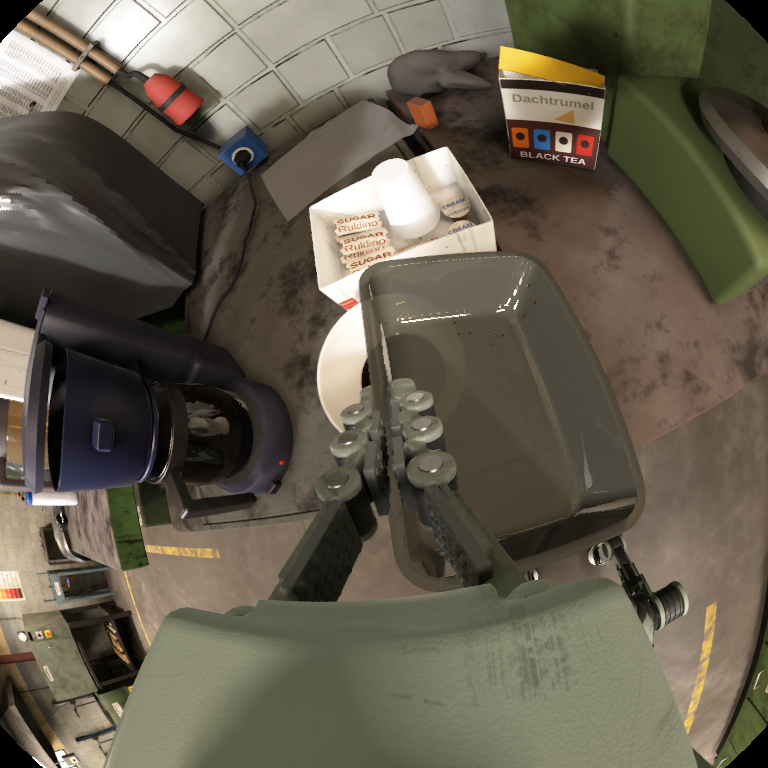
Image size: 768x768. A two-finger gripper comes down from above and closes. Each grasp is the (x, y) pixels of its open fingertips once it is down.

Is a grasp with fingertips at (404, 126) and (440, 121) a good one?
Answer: No

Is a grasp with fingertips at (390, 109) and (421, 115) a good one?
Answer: No

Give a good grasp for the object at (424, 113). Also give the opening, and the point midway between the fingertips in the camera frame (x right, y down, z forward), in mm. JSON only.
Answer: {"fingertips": [[410, 125], [437, 106]], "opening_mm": 69, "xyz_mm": [68, -453, 382]}

